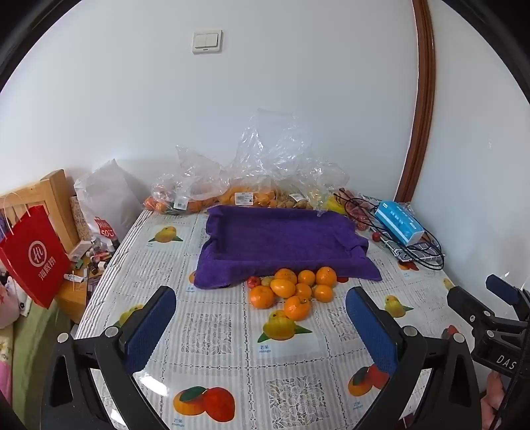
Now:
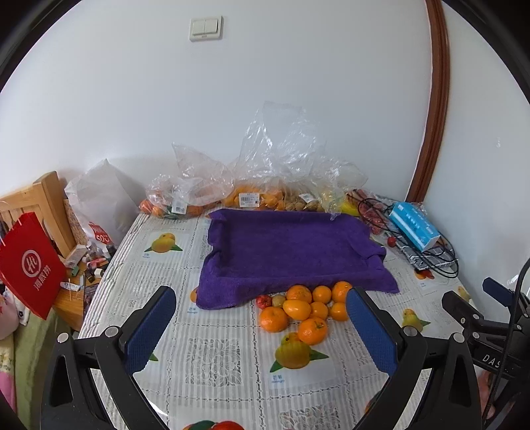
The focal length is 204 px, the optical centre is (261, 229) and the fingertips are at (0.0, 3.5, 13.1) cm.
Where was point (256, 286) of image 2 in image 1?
[248, 268]
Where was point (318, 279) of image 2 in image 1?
[304, 264]
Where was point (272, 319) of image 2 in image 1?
[260, 295]
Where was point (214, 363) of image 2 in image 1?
[208, 333]
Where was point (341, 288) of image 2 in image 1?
[323, 272]
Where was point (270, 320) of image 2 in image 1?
[258, 295]
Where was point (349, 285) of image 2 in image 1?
[332, 271]
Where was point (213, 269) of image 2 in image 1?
[210, 253]
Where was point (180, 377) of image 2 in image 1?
[176, 346]
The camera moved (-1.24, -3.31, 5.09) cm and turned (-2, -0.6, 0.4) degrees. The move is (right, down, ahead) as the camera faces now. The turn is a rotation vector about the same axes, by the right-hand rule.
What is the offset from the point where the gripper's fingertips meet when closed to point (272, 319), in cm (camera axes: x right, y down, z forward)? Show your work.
Match in image 1: (260, 295)
Lens distortion: too large to triangulate
Depth ≈ 27.2 cm
Right of the camera ≈ 1.6 cm
Down from the camera ≈ 12.8 cm
From the fingertips = (right, down, depth) − fingertips = (1.6, 12.8, 27.2) − (0.0, 3.5, 13.1) = (1.6, 9.3, 14.1) cm
If I closed now, would that point be between the fingertips? no
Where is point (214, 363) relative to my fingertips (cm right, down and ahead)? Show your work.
Match in image 1: (208, 333)
Lens distortion: too large to triangulate
Depth ≈ 23.0 cm
Right of the camera ≈ -6.3 cm
Down from the camera ≈ 18.2 cm
From the fingertips = (right, down, depth) − fingertips = (-6.3, 18.2, 23.0) − (0.0, 3.5, 13.1) = (-6.3, 14.7, 9.9) cm
If I closed now, would that point be between the fingertips? no
